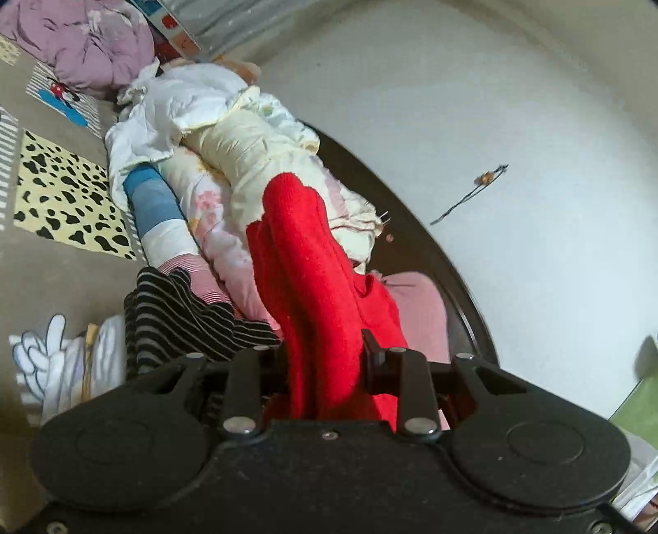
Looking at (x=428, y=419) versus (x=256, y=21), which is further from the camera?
(x=256, y=21)

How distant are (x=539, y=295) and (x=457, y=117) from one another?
79.1 centimetres

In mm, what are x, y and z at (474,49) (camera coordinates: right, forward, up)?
(724, 1124, 1076)

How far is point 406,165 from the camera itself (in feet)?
3.67

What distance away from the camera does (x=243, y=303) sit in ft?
1.42

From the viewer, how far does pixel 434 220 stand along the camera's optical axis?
1069 millimetres

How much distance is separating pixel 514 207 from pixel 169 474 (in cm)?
124.5

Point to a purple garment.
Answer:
[90, 41]

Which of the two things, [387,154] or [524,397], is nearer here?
[524,397]

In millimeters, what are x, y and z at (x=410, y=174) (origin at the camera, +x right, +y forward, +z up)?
(307, 1109, 343)

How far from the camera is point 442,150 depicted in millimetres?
1096

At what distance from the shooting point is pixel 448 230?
41.47 inches

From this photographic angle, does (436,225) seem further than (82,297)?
Yes

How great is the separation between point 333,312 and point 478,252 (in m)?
1.06

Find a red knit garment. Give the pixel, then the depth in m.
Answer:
[309,279], 0.110 m

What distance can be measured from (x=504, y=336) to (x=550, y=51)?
5.070 ft

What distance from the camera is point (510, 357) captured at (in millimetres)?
941

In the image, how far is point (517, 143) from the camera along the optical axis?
3.389 ft

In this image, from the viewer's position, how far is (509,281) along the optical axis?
0.98 metres
